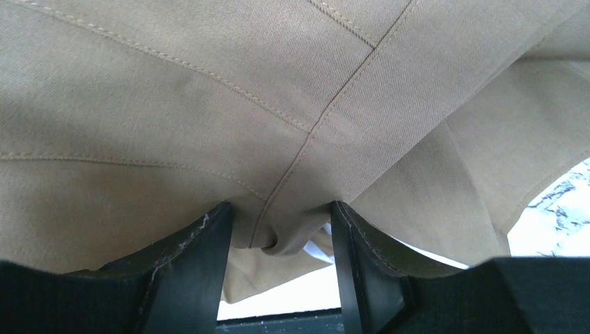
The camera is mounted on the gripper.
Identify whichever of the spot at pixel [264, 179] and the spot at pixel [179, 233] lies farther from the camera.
the spot at pixel [264, 179]
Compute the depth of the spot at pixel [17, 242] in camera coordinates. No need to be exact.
10 centimetres
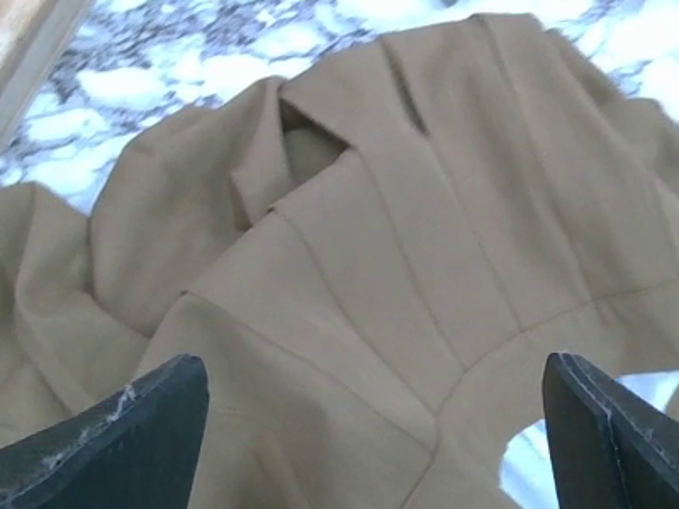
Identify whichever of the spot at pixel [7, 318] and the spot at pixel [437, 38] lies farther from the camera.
the spot at pixel [437, 38]
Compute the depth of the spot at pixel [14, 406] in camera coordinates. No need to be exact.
28 centimetres
